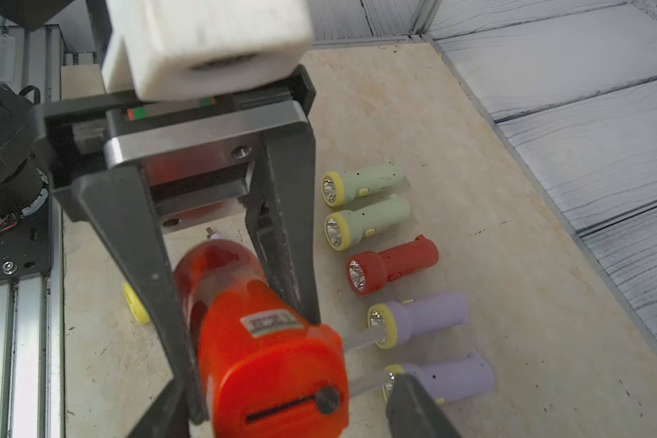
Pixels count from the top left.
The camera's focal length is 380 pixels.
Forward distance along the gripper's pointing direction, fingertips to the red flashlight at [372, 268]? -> about 11.7 inches
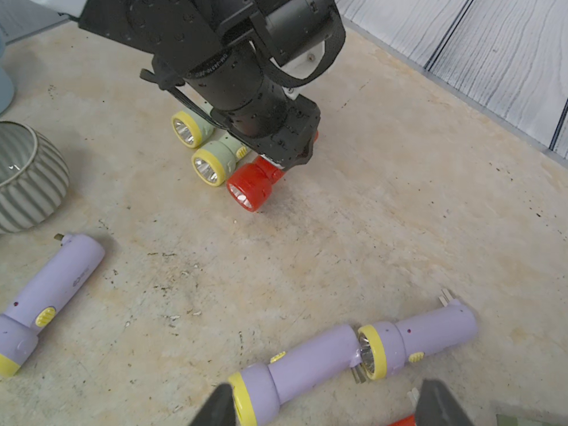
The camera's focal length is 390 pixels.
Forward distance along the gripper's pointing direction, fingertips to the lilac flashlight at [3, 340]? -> about 6.2 inches
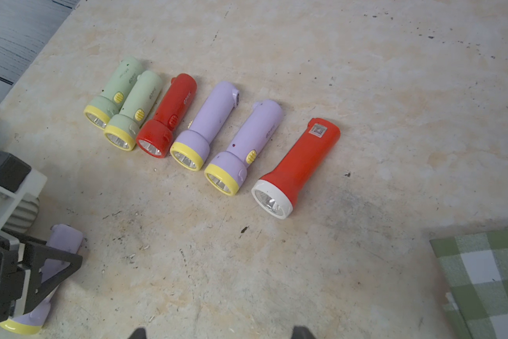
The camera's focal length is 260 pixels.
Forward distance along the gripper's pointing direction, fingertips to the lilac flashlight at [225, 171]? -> about 8.1 inches
